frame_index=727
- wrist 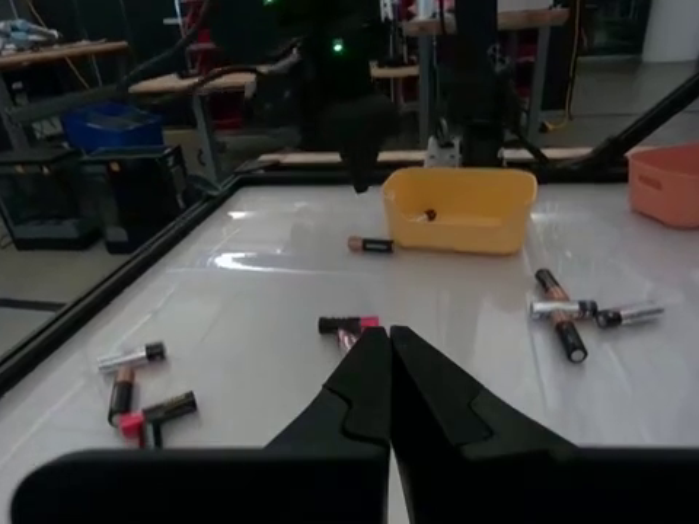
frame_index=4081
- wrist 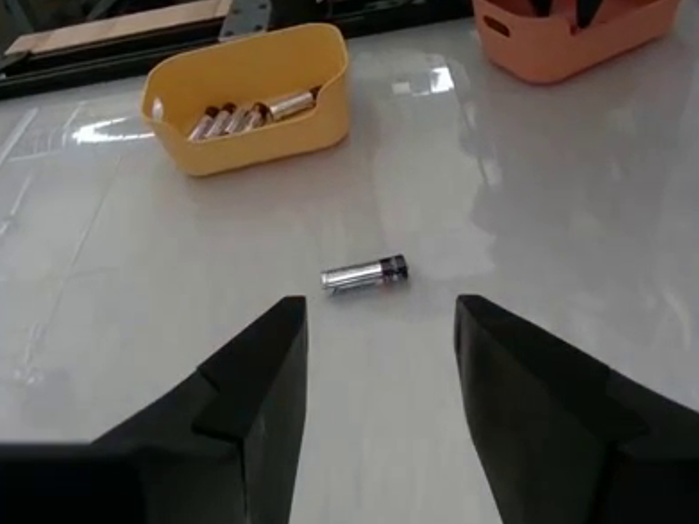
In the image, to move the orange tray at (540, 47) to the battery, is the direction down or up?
down
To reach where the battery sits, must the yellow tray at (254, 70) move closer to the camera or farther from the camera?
closer
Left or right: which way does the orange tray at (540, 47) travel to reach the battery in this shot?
left
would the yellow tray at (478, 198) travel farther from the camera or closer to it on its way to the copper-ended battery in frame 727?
closer
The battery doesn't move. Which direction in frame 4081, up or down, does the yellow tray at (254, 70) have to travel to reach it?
down
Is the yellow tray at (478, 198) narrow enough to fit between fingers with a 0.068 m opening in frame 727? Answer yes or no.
no
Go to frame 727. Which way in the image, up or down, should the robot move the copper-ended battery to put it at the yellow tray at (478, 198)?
up
